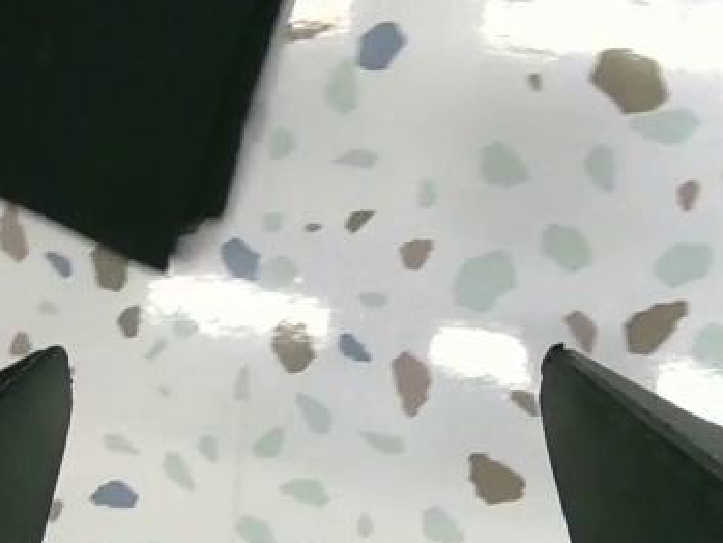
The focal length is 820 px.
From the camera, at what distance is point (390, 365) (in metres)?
0.263

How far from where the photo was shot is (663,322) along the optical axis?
0.239m

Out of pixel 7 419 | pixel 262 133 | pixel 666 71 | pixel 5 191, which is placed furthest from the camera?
pixel 5 191

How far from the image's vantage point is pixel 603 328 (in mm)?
244

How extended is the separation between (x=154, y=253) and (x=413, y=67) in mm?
106

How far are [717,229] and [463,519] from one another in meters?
0.119

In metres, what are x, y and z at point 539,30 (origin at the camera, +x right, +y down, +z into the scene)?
(0.050, -0.068, 0.231)

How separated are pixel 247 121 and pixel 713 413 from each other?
0.540 feet

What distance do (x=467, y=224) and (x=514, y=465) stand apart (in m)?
0.077

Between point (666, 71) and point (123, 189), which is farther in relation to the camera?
point (123, 189)

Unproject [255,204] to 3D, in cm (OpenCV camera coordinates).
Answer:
(-3.4, -2.2, 26.2)

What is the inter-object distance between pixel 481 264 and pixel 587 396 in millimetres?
123

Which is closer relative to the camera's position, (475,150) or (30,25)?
(475,150)

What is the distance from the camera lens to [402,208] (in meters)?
0.251

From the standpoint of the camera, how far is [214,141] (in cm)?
25.9

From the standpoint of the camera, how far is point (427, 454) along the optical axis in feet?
0.872

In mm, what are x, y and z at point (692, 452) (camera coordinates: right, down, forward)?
(38, 21, 96)

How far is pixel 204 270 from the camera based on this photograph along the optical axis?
0.891 ft

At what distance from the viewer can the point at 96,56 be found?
0.261 meters

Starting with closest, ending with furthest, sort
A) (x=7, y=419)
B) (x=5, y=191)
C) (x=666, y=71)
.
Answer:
(x=7, y=419) → (x=666, y=71) → (x=5, y=191)

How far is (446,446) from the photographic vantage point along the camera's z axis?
264 mm

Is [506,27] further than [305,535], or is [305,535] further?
[305,535]

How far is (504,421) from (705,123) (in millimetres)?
105
